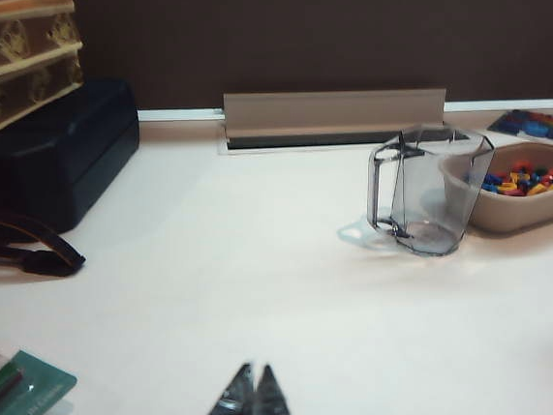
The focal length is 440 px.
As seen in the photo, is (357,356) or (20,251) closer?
(357,356)

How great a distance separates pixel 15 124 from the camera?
1.417ft

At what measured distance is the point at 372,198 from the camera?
15.05 inches

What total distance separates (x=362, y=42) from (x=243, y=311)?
52.1 cm

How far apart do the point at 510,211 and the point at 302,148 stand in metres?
0.303

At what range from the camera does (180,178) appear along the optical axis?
540 mm

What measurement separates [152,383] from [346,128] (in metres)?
0.529

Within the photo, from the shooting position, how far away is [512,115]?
0.742 m

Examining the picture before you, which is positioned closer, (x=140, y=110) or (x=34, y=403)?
(x=34, y=403)

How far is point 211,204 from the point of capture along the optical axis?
48.3 cm

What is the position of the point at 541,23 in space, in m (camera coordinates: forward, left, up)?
(0.719, -0.444, 0.309)

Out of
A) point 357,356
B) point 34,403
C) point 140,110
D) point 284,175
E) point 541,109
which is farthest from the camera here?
point 541,109

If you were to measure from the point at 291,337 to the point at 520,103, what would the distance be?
28.33 inches

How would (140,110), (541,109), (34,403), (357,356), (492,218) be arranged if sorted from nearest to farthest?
(34,403) → (357,356) → (492,218) → (140,110) → (541,109)

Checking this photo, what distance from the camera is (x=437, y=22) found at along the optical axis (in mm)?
694

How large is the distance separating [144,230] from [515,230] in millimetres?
371

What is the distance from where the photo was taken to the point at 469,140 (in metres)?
0.391

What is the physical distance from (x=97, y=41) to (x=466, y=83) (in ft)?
1.963

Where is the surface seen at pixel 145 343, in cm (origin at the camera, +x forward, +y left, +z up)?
(31.0, 9.0, -9.4)

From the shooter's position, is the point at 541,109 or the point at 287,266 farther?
the point at 541,109

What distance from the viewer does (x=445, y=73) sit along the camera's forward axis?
0.739 m

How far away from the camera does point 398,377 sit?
11.10 inches

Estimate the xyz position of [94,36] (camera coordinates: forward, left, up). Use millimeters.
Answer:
(645, 259, 245)
